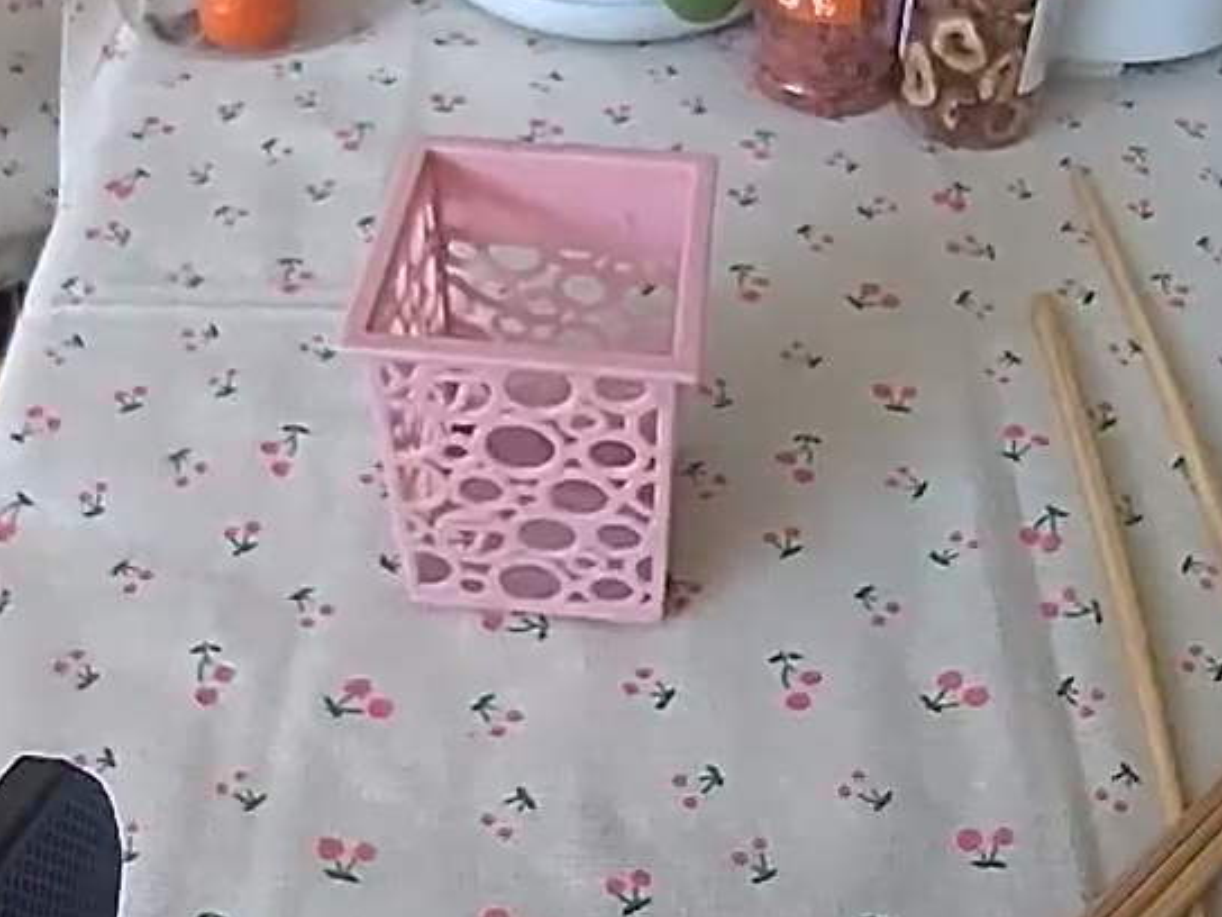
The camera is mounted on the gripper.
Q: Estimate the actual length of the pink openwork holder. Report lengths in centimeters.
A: 11.9
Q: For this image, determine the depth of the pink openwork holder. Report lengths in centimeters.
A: 30.6
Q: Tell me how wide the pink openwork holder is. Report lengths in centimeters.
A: 6.9
